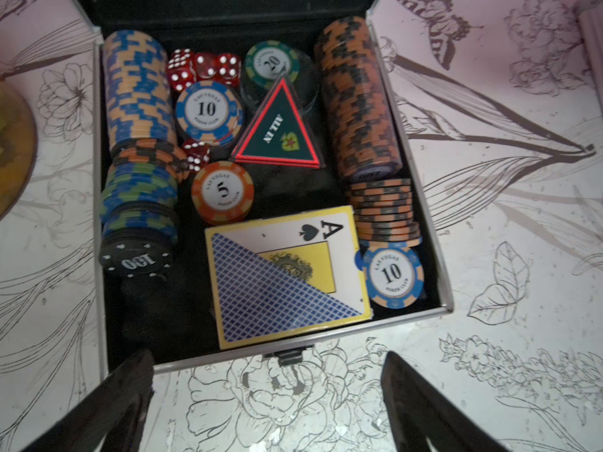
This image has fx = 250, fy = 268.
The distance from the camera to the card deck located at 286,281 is 14.9 cm.
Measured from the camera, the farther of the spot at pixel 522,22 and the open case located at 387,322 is the spot at pixel 522,22.
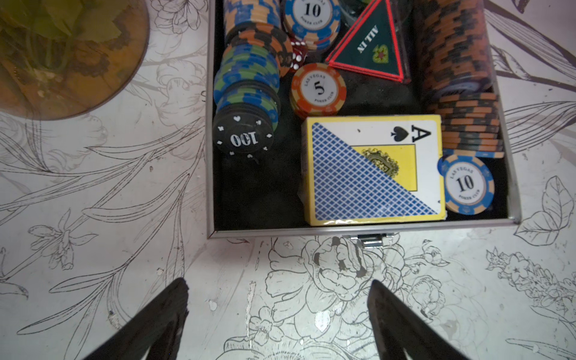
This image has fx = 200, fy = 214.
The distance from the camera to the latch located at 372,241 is 12.5 cm.
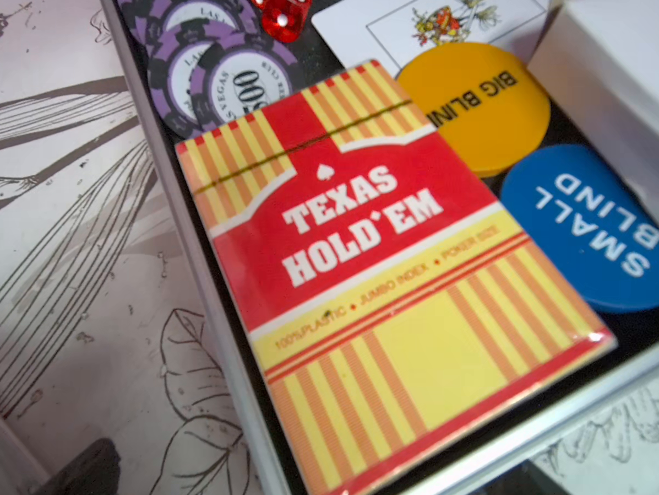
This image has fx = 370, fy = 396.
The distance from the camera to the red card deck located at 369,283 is 8.1 cm.
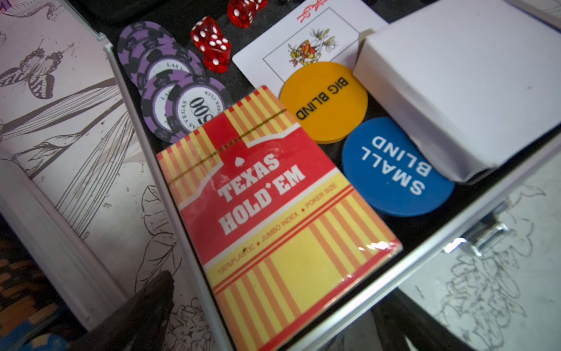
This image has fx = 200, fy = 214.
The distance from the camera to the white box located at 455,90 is 8.2 cm.
